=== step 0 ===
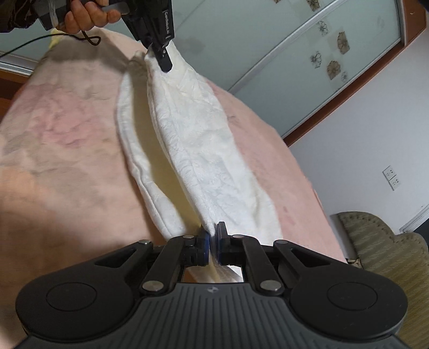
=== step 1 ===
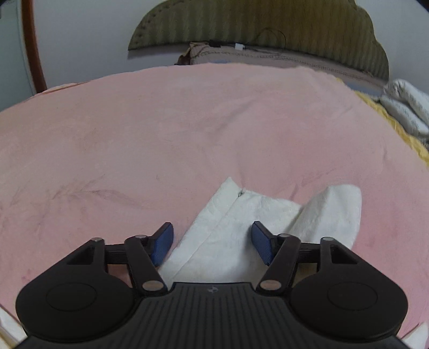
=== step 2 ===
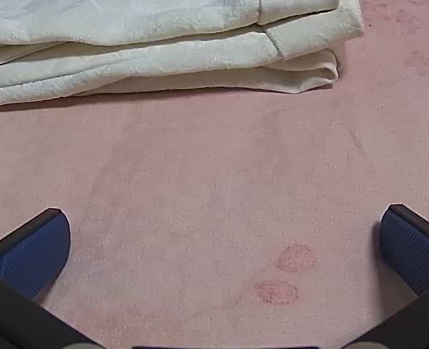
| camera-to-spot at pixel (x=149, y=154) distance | 7 in |
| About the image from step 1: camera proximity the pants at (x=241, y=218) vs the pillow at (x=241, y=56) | The pants |
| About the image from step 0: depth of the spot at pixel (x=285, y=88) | 48 in |
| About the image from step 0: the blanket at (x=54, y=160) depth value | 5 in |
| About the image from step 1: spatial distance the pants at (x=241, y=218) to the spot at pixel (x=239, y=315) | 4 in |
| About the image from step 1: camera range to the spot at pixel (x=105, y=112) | 12 in |
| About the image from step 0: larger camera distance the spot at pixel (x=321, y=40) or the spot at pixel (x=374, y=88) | The spot at pixel (x=374, y=88) |
